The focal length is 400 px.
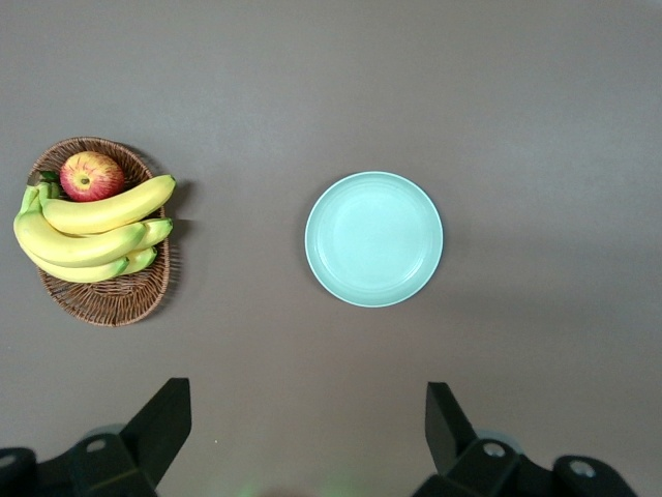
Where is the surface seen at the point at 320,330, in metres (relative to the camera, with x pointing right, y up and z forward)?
(-0.022, -0.123, 0.633)

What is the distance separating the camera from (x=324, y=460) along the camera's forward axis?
67.6 cm

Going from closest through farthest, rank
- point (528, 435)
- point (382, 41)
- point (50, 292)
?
point (382, 41)
point (50, 292)
point (528, 435)

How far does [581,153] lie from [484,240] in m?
0.183

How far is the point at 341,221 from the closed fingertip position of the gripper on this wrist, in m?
0.446

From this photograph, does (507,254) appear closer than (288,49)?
No

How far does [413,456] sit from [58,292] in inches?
24.51

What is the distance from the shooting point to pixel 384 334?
2.070ft

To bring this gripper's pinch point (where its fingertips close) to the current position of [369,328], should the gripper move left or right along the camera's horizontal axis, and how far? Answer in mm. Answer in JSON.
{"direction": "right", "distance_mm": 66}

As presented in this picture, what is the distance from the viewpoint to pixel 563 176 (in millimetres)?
578

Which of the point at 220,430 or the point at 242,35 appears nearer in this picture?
the point at 242,35

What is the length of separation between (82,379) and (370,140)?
0.608m

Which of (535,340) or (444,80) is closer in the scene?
(444,80)

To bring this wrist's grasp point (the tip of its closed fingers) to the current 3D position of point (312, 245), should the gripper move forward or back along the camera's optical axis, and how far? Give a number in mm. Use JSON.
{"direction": "forward", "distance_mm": 426}

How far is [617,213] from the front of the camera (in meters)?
0.586

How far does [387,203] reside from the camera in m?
0.588

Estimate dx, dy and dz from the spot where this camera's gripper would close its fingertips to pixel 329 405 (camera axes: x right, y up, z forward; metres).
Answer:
(0.002, -0.188, 0.492)

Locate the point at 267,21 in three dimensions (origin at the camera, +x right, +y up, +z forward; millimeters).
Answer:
(-93, 320, 551)

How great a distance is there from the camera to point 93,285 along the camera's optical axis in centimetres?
62.1

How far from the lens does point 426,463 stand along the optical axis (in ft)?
2.199

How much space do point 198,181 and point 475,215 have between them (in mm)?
414

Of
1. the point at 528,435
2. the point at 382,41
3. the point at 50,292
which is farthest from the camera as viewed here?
the point at 528,435

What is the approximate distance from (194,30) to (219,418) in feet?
1.965

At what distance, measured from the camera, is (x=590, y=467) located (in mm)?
94

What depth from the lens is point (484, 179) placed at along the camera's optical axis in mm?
582

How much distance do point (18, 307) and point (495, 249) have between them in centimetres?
76.0

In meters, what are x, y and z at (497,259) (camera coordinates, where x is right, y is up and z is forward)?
(0.246, -0.010, 0.603)
